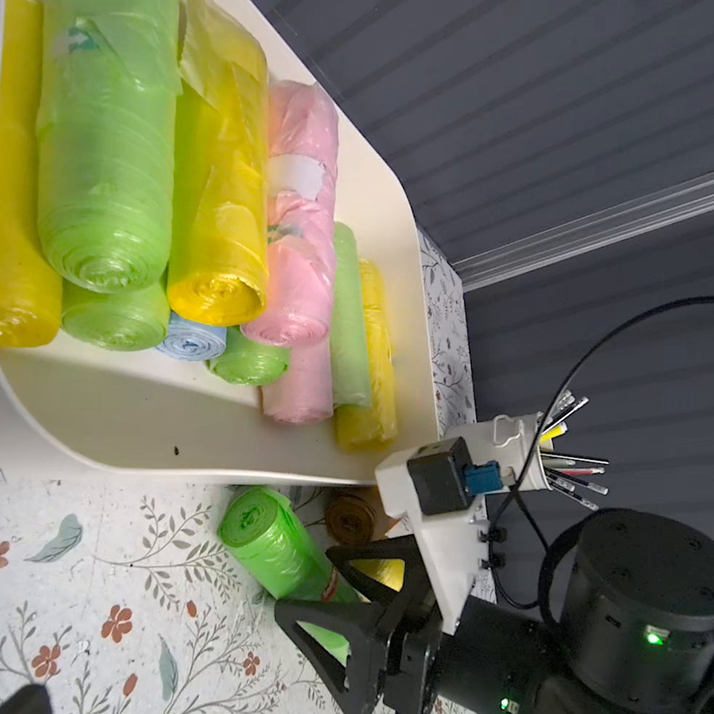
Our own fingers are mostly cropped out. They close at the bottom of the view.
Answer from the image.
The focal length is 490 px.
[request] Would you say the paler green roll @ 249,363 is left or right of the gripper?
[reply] left
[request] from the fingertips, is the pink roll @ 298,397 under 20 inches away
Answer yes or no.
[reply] yes
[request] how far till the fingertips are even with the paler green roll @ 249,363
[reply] 21.8 centimetres
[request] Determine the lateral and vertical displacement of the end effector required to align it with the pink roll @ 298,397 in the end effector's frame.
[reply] right: 0.6 centimetres and down: 4.3 centimetres
